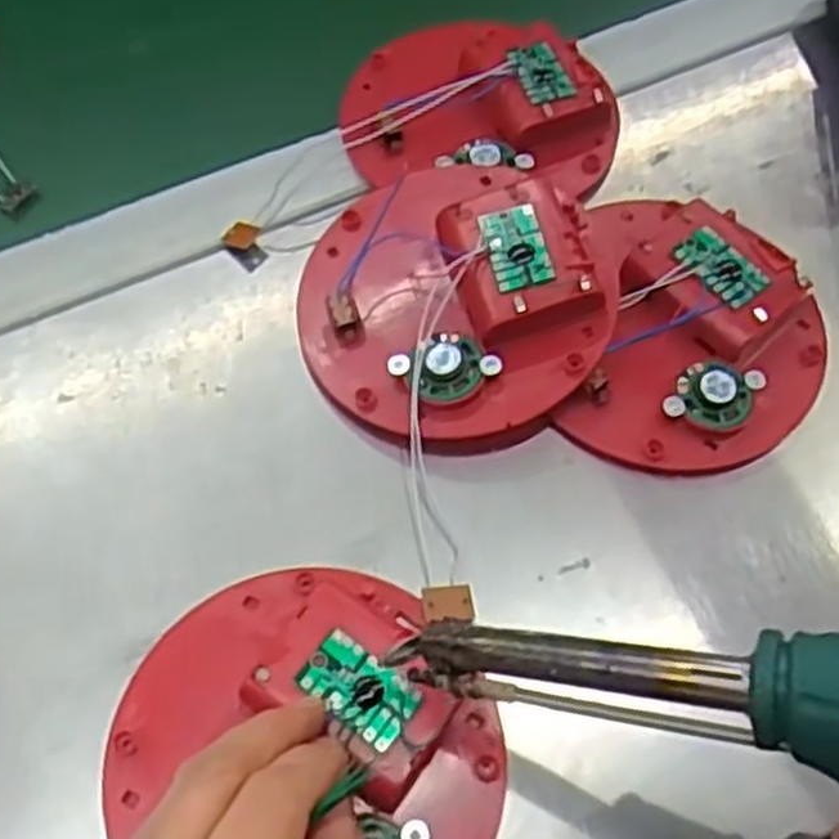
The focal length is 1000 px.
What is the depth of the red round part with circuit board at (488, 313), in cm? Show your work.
Endpoints: (295, 307), (618, 307)
Real size ≈ 12.6 cm
Size in pixels = 618 - 295 = 323 px
Distance = focal length * real size / size in pixels = 1000 * 12.6 / 323 = 39.0 cm
